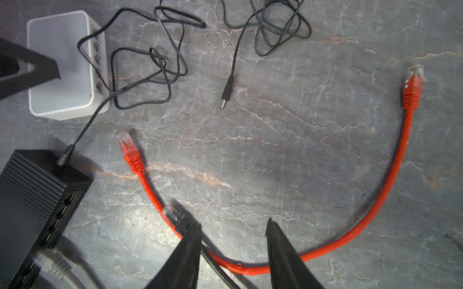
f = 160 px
Find the gripper displacement, left-right and up-down in the camera view, that aligns it with the black power lead at (x=266, y=27).
A: left by 2 inches, down by 4 inches
B: right by 2 inches, down by 4 inches
C: left by 2 inches, up by 4 inches
D: right by 2 inches, up by 4 inches
Answer: D: right by 2 inches, up by 4 inches
Along the gripper's pointing direction, would the black power lead at (x=266, y=27) lie beyond a 4.3 inches advance?
A: Yes
B: No
Answer: A: Yes
